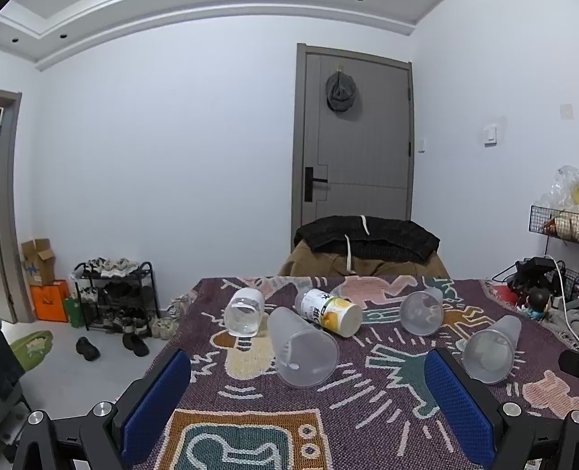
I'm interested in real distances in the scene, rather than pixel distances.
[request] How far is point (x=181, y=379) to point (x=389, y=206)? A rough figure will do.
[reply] It comes to 199cm.
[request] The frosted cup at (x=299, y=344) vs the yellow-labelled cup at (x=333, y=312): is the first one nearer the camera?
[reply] Yes.
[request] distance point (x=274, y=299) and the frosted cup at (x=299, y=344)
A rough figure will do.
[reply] Around 30cm.
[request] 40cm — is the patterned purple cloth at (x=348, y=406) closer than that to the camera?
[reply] Yes.
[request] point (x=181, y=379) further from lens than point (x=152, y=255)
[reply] No.
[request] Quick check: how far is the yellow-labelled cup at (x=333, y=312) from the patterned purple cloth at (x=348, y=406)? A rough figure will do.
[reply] About 19cm apart.
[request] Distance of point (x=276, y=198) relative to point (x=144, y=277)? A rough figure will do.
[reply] Close to 107cm.
